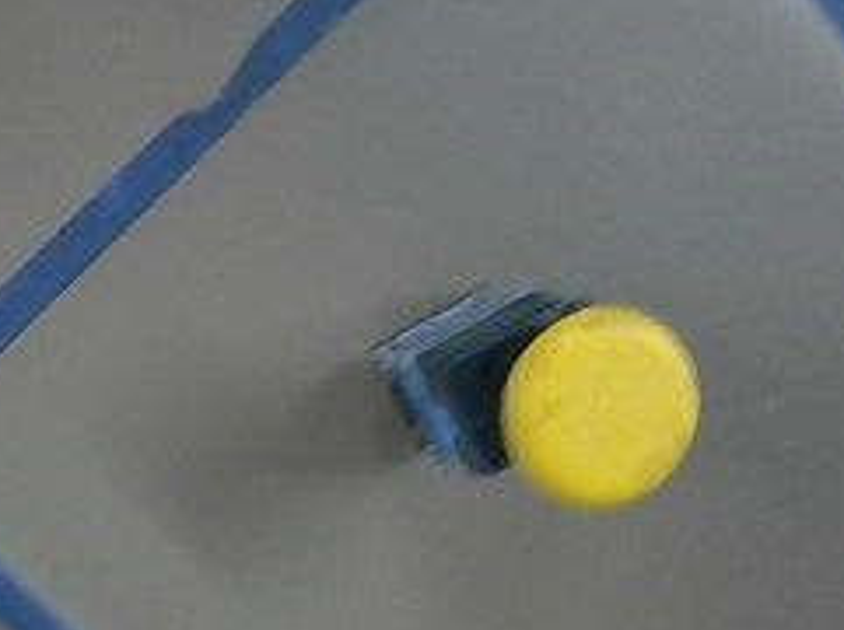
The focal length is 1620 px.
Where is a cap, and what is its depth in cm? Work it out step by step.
Pixel: (600, 397)
Edges: (600, 306), (600, 505)
Apparent size = 505 - 306 = 199 px
Actual size ≈ 3.7 cm
Distance = focal length · actual size / apparent size = 1620 · 3.7 / 199 = 30.1 cm
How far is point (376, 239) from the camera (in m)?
0.363
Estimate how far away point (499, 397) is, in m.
0.325
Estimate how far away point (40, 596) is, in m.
0.358
